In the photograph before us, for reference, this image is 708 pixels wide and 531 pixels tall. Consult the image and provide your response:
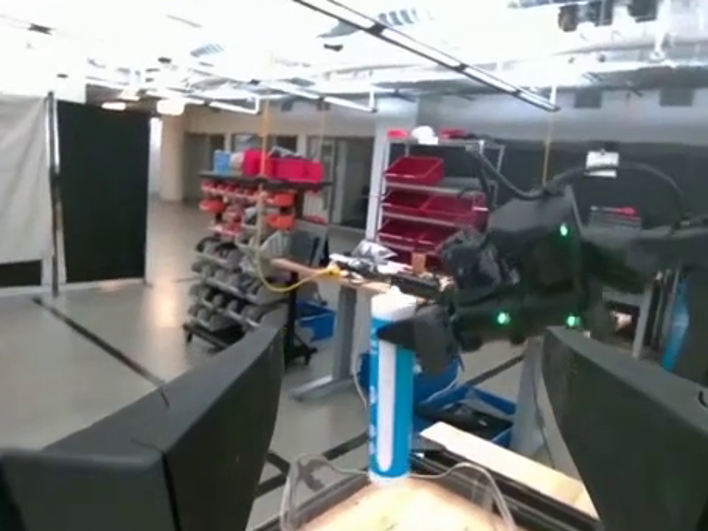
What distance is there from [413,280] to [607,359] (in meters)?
2.412

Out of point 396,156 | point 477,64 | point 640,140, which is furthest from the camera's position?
point 396,156

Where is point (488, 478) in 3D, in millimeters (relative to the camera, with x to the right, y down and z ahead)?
(214, 340, 790)

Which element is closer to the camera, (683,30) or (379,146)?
(683,30)

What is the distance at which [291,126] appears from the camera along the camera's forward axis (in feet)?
18.366

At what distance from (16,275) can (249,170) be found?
8.805 feet

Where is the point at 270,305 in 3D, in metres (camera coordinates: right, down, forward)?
(-0.524, 0.251, 3.212)

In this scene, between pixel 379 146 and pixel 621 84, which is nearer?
pixel 621 84

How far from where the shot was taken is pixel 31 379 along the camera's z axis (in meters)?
2.897

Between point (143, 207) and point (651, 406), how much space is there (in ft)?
18.112

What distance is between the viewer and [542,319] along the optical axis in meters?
0.443

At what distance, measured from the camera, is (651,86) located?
14.234 feet

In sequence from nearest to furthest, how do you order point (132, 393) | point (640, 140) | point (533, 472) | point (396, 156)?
1. point (533, 472)
2. point (132, 393)
3. point (640, 140)
4. point (396, 156)

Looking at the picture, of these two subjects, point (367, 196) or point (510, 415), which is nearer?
point (510, 415)

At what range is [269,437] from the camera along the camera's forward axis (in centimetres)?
9.7

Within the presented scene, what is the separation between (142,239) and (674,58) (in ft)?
16.828

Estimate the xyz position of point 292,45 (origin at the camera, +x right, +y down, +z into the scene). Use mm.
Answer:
(-645, -2322, 5319)

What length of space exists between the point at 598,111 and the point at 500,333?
16.169 ft

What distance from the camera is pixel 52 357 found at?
3210 millimetres

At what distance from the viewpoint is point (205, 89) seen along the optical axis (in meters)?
5.390

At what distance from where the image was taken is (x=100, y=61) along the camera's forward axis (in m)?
4.910

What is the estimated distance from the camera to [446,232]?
5.054 meters

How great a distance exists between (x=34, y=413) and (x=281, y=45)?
4.232 m
